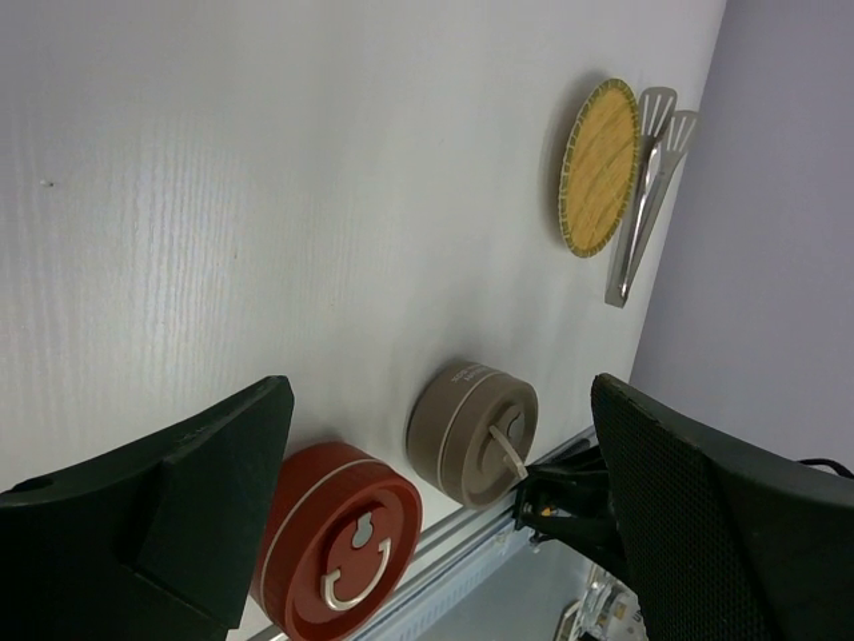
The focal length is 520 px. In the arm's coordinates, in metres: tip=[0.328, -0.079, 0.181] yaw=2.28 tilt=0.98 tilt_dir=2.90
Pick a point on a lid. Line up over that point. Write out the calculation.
Lid: at (342, 533)
Going straight down, the gripper lands at: (175, 283)
Offset right in the picture ≈ 0.044 m
Offset up in the picture ≈ -0.155 m
Picture right, in the arm's axes = (cos(yaw), sin(yaw)) = (cos(2.28), sin(2.28)) = (-0.651, 0.759)
Picture up, in the arm's axes = (-sin(yaw), cos(yaw)) = (-0.759, -0.651)
Move = offset right * picture right + offset up * picture up = 0.044 * (-0.651, 0.759) + (-0.155) * (-0.759, -0.651) = (0.089, 0.134) m
New position = tip + move = (0.328, -0.079) + (0.089, 0.134) = (0.417, 0.055) m
Distance to move = sqrt(0.089^2 + 0.134^2) = 0.161 m
Already lined up (within 0.02 m)? 0.161 >= 0.02, so no
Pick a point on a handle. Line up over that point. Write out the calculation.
Handle: at (327, 581)
Going straight down, the gripper lands at: (175, 283)
Offset right in the picture ≈ 0.031 m
Offset up in the picture ≈ -0.183 m
Picture right, in the arm's axes = (cos(yaw), sin(yaw)) = (cos(2.28), sin(2.28)) = (-0.651, 0.759)
Picture up, in the arm's axes = (-sin(yaw), cos(yaw)) = (-0.759, -0.651)
Move = offset right * picture right + offset up * picture up = 0.031 * (-0.651, 0.759) + (-0.183) * (-0.759, -0.651) = (0.119, 0.143) m
New position = tip + move = (0.328, -0.079) + (0.119, 0.143) = (0.447, 0.064) m
Distance to move = sqrt(0.119^2 + 0.143^2) = 0.186 m
Already lined up (within 0.02 m)? 0.186 >= 0.02, so no
